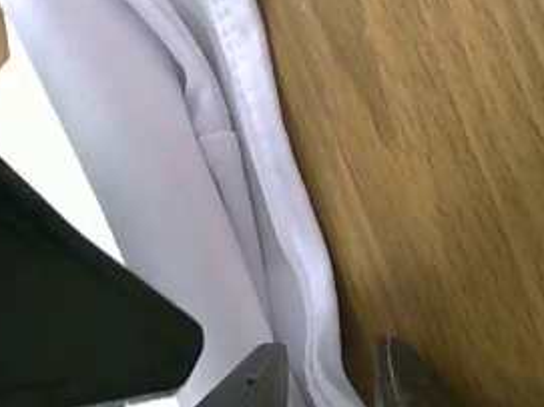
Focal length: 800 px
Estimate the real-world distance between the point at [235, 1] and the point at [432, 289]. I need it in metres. about 0.077 metres
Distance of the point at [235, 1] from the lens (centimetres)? about 17.2 centimetres
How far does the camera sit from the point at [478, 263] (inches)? about 4.9 inches
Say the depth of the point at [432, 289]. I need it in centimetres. about 13.5 centimetres
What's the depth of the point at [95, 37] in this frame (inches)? about 7.3 inches
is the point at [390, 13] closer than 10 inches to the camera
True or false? true
